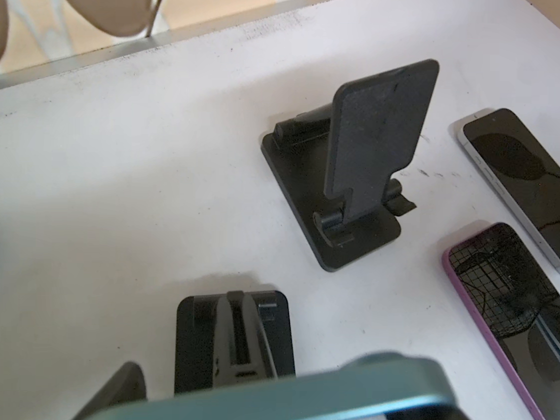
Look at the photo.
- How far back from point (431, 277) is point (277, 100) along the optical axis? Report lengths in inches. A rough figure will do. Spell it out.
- Two inches
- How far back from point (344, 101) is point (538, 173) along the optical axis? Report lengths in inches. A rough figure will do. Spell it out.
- Six inches
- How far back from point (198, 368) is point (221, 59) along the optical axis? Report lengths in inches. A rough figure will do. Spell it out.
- Five inches
